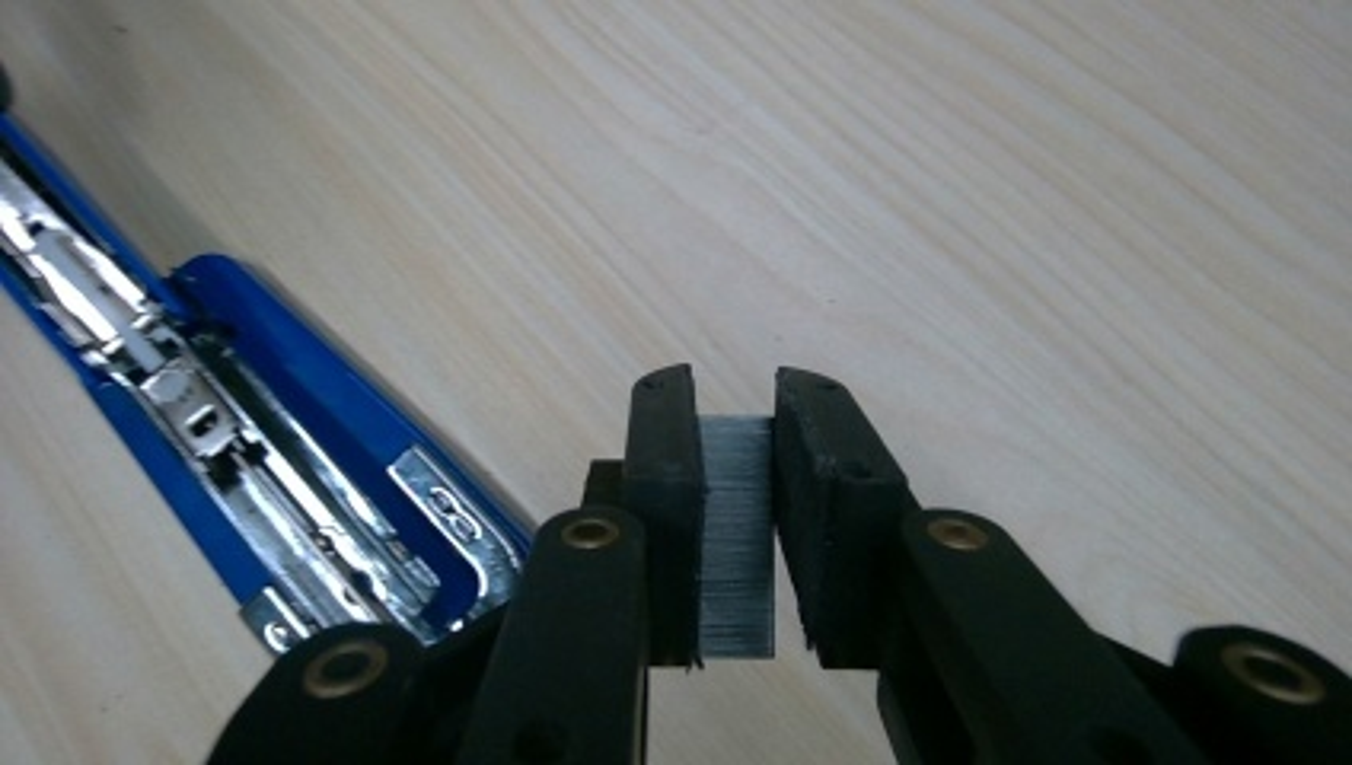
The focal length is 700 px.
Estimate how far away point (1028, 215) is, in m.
0.189
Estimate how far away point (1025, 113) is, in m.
0.198
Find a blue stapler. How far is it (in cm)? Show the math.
Pixel: (345, 524)
Endpoints: (137, 459), (284, 303)
Size in the image = √((284 − 137)² + (459 − 303)²) = 214 px
True size ≈ 5.0 cm
Distance = focal length × true size / size in the image = 700 × 5.0 / 214 = 16.4 cm
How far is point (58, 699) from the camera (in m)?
0.164
